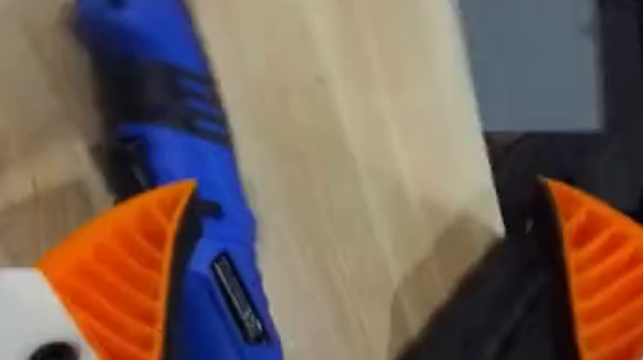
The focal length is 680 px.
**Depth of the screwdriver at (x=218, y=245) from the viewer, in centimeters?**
around 27.9 centimeters

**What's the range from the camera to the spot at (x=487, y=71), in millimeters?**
around 1417 millimeters

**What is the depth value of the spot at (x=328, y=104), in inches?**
around 14.8 inches

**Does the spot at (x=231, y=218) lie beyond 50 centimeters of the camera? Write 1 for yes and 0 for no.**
0

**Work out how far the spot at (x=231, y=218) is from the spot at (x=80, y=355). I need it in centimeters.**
around 14.3 centimeters

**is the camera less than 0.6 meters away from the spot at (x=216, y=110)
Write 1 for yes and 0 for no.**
1

